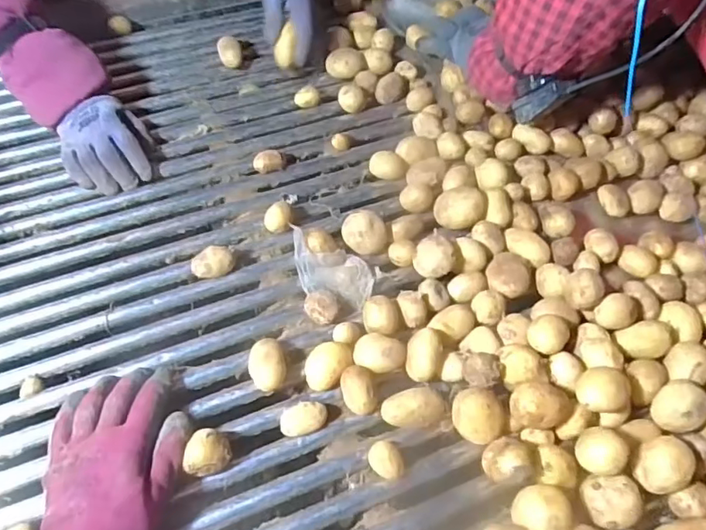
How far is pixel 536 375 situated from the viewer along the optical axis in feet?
1.570

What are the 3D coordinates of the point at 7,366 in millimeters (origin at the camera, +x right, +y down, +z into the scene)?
(-337, 99, 496)

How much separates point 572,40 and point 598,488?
1.317ft

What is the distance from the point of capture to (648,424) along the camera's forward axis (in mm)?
481

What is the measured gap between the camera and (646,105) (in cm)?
71.3

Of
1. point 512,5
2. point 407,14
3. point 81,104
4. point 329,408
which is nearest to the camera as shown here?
point 329,408

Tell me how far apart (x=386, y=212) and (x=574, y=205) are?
0.224m

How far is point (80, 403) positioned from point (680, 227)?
66.1cm

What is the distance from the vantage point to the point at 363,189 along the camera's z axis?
0.638 meters

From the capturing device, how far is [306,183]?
63.6 centimetres

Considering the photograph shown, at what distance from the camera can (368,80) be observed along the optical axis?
0.728 m

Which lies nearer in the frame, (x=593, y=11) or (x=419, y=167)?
(x=593, y=11)

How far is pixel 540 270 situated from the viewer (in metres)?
0.563

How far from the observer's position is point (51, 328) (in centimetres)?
51.0

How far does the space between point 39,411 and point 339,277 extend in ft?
1.026

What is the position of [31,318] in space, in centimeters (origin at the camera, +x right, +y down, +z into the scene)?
(-32.6, 5.4, 51.6)

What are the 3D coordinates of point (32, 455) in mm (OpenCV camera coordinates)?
(-295, 174, 470)

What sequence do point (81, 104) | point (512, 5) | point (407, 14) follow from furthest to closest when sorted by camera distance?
point (407, 14)
point (81, 104)
point (512, 5)

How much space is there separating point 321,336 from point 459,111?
35.8 cm

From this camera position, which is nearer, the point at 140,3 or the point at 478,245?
the point at 478,245

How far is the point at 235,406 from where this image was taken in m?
0.486

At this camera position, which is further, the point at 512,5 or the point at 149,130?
the point at 149,130

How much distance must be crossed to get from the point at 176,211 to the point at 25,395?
0.244 metres
